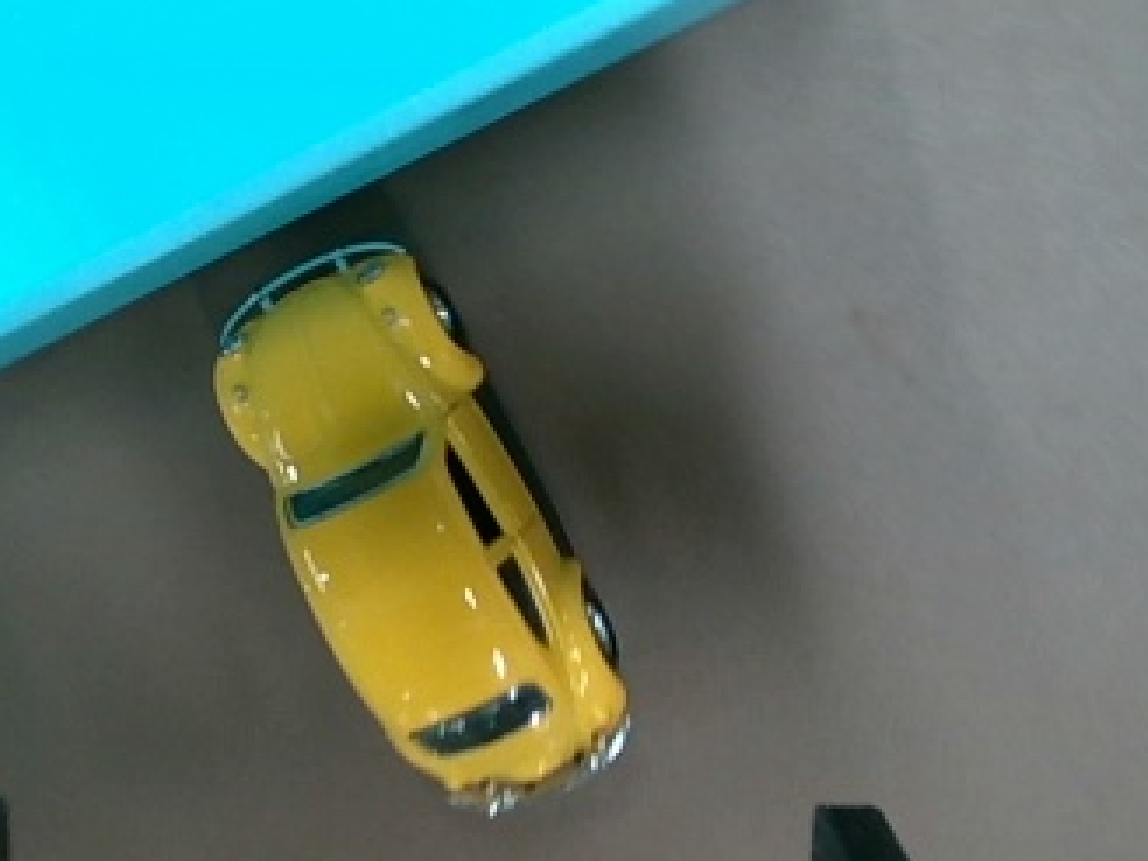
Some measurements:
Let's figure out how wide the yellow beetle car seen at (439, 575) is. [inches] about 1.9 inches
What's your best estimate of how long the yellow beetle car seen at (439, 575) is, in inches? about 4.3 inches
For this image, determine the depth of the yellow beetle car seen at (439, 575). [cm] about 23.7 centimetres
